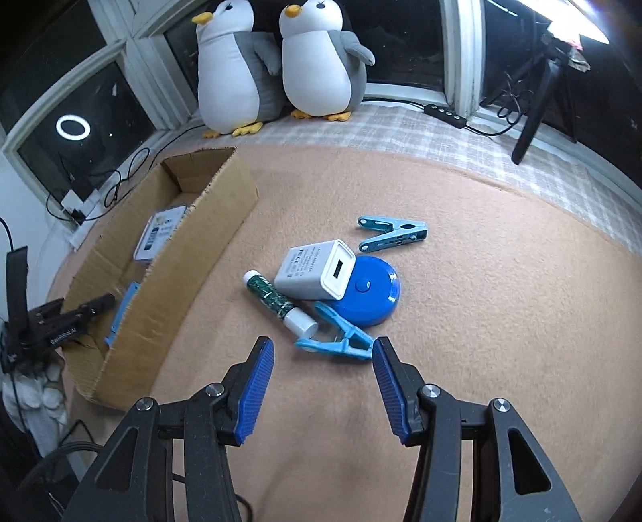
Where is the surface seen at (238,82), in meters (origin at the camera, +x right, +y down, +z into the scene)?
(-0.137, -0.318, 0.292)

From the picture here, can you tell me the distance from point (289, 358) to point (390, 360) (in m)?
0.088

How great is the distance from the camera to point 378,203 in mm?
216

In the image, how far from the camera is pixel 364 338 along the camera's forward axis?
14.9cm

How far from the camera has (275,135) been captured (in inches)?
13.20

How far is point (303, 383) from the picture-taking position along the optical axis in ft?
0.506

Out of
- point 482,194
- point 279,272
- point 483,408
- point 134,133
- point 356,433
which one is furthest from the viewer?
point 134,133

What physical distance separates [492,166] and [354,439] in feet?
0.995

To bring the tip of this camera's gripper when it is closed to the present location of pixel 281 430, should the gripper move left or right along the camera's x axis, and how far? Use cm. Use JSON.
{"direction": "left", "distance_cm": 2.8}

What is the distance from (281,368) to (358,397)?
0.186 ft

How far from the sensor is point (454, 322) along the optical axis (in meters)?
0.151

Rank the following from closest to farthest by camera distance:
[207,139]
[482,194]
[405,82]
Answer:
1. [482,194]
2. [405,82]
3. [207,139]

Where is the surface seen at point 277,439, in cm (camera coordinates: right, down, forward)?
(-2.9, 10.7, 13.7)

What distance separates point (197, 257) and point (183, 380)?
10.5cm

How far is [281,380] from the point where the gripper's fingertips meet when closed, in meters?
0.052

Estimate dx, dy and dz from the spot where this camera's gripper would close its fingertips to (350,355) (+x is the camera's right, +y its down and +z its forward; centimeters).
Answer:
(1.6, 1.1, 1.8)

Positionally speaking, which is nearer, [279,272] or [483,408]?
[483,408]

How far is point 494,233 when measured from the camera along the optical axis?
175 mm

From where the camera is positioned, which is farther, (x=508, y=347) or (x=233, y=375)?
(x=508, y=347)

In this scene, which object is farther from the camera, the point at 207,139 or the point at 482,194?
the point at 207,139

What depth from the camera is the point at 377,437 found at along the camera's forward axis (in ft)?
0.417

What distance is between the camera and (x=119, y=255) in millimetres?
244

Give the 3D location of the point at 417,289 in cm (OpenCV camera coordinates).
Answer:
(6.8, 0.8, 16.8)

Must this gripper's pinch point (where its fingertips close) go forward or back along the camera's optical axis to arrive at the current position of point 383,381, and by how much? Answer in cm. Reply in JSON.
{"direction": "back", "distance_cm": 3.4}

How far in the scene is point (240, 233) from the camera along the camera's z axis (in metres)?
0.234

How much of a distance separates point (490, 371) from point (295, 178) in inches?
10.21

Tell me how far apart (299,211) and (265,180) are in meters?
0.079
